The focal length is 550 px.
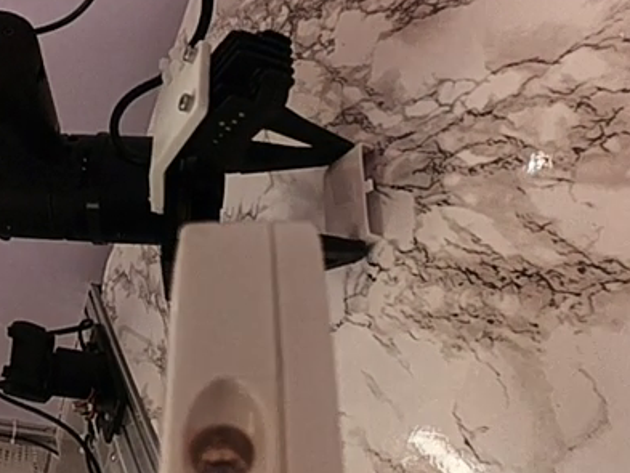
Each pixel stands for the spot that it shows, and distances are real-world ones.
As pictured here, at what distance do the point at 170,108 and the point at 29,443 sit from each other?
2.746 ft

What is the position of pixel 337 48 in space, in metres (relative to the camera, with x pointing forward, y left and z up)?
(0.353, -0.017, 0.124)

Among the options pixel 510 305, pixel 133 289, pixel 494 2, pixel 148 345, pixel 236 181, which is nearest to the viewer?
pixel 510 305

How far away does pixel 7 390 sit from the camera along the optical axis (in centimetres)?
53.6

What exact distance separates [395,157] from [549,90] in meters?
0.10

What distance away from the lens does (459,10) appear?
261mm

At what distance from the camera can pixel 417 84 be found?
28.0cm

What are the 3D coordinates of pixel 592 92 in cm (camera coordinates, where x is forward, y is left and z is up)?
(19.2, -10.9, 5.3)

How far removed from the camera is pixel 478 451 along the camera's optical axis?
204mm

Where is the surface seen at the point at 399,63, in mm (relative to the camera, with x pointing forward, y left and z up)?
(295, -49, 95)

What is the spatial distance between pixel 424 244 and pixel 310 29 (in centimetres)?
21.2

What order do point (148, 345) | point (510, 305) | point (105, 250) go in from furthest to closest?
point (105, 250)
point (148, 345)
point (510, 305)

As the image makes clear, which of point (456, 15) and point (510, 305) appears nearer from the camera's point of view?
point (510, 305)

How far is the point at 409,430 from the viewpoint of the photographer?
0.24m

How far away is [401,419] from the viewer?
0.24 metres

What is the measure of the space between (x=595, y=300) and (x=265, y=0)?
40.5 cm

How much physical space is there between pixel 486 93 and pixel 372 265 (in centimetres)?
10.3

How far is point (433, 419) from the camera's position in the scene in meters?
0.23

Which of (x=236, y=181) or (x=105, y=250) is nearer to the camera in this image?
(x=236, y=181)

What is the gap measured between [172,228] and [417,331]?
12.1 cm

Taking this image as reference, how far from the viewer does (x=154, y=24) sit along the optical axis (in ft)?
2.42

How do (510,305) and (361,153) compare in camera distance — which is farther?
(361,153)

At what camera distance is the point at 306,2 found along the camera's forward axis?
403 mm
